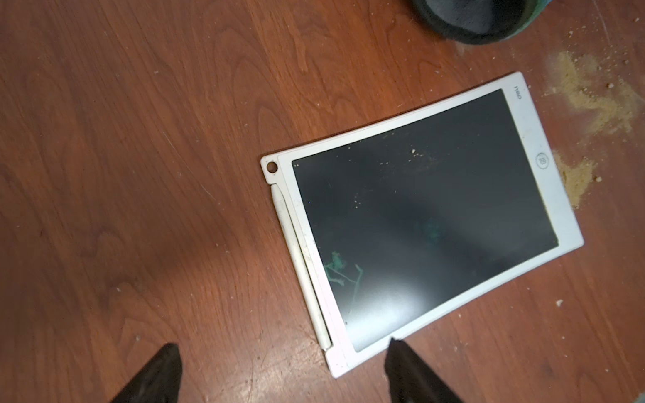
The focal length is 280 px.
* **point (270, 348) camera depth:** 19.7 centimetres
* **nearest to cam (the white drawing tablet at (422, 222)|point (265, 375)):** Point (265, 375)
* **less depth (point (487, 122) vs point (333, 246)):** Point (333, 246)
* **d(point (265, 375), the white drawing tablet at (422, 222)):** 16.0 centimetres
